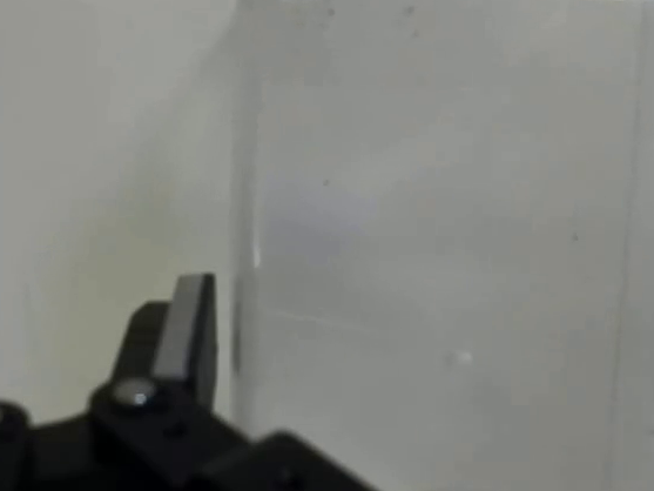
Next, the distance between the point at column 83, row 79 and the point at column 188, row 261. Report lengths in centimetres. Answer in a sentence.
The distance of the point at column 83, row 79 from the point at column 188, row 261 is about 5.4 cm.
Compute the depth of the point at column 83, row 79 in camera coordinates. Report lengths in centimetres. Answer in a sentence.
From where the picture was taken, the point at column 83, row 79 is about 21.4 cm away.
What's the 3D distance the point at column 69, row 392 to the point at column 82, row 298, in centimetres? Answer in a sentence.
Measured in 3D, the distance from the point at column 69, row 392 to the point at column 82, row 298 is 2.8 cm.
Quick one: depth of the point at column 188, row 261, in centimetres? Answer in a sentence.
In camera coordinates, the point at column 188, row 261 has a depth of 22.4 cm.
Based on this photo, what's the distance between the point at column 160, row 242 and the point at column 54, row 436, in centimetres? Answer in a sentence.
In the real scene, the point at column 160, row 242 and the point at column 54, row 436 are separated by 11.1 cm, point to point.
